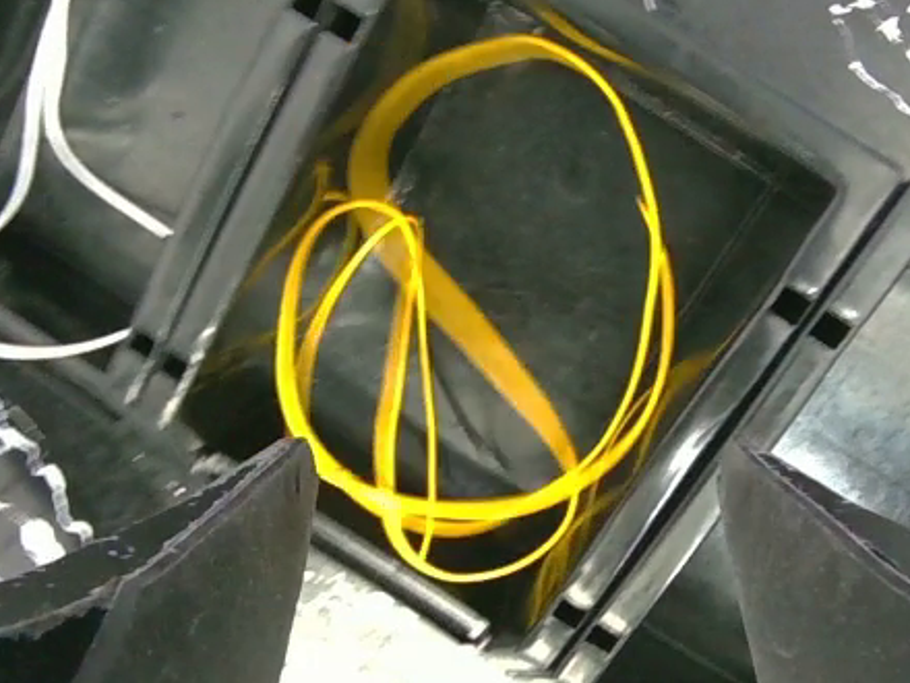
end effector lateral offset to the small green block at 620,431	Not in frame.
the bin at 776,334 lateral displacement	Right by 5.6 cm.
